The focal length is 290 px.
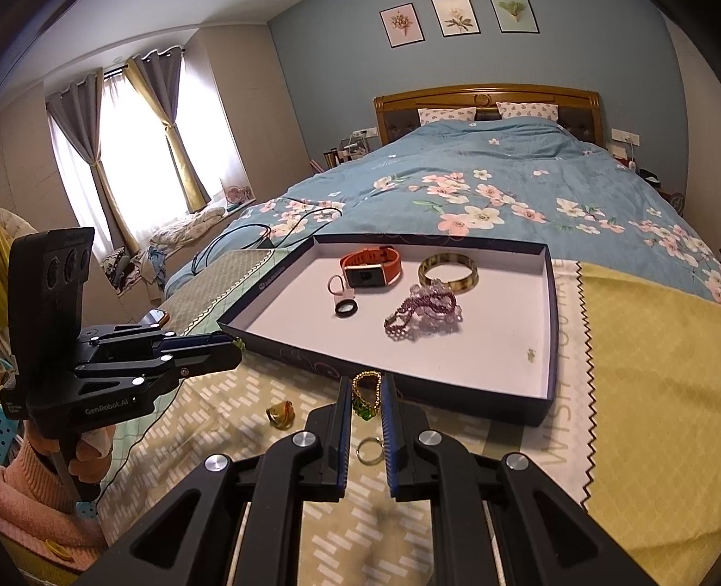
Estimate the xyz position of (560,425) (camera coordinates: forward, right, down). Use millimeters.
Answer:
(132, 127, 81)

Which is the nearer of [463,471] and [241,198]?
[463,471]

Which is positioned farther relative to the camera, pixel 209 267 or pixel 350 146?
pixel 350 146

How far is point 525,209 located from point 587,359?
0.52 metres

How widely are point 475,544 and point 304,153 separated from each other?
3.18 meters

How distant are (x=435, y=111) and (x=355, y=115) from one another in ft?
2.77

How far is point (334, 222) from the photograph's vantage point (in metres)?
0.65

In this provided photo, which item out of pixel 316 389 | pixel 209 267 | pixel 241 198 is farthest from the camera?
pixel 241 198

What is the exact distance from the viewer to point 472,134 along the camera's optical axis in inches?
58.24

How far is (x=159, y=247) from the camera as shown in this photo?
178.9cm

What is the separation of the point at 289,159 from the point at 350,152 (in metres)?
0.65

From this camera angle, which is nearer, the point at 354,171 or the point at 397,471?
the point at 397,471

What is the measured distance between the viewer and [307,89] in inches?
89.70

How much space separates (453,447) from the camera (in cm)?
7.0

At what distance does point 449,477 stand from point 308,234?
2.587 feet

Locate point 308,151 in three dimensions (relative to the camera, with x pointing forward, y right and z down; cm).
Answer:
(276.6, -55.9, -153.8)

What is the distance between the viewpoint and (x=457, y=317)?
0.23 meters

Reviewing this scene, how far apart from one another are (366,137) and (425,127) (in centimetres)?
78.6

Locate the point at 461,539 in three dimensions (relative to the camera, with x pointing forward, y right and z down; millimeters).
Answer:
(39, 21, 50)

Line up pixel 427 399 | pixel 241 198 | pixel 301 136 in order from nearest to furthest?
pixel 427 399 < pixel 241 198 < pixel 301 136

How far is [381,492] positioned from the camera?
13.4 centimetres

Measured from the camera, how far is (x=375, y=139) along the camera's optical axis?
2327 millimetres

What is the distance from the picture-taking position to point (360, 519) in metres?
0.12
